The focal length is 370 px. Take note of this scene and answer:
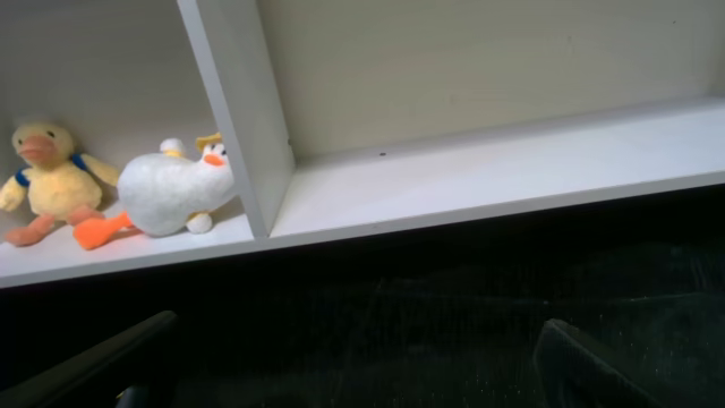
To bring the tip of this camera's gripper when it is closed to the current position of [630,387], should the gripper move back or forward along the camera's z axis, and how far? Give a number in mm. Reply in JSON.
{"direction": "back", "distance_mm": 32}

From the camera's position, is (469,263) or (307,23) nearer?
(469,263)

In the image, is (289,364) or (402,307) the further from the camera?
(402,307)

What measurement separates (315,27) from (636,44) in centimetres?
37.4

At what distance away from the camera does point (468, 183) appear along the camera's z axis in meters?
0.35

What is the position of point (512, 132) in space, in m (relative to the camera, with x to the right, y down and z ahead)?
(0.183, -0.091, 0.446)

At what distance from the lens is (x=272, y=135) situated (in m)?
0.38

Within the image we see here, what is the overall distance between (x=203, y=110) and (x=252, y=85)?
12.8 cm

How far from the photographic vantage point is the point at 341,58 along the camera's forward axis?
16.90 inches

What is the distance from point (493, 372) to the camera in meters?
0.27

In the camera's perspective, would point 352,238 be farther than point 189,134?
No

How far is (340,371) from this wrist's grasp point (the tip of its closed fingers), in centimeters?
22.0

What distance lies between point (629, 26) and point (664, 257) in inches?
10.62

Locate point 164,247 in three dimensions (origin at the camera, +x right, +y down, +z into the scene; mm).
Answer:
(-175, 36, 331)

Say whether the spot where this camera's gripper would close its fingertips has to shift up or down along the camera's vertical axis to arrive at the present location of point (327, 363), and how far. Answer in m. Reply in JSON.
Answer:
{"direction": "down", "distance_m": 0.097}

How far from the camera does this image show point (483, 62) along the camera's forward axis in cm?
43.6

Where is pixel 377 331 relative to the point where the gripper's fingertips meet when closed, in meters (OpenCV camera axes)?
(0.015, 0.078, 0.224)

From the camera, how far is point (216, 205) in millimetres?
345

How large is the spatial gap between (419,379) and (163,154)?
11.58 inches

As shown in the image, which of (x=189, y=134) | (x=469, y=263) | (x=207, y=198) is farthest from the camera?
(x=189, y=134)

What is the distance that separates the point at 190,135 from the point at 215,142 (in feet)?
0.40

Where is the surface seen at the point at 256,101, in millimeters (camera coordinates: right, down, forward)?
(-97, -99, 344)

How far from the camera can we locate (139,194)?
32.2 centimetres

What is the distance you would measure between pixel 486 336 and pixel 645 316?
0.12m

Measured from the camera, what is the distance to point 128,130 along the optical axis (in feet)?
1.44

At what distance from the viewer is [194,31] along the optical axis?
248 millimetres

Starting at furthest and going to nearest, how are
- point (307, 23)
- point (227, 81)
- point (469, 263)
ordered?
point (307, 23), point (469, 263), point (227, 81)
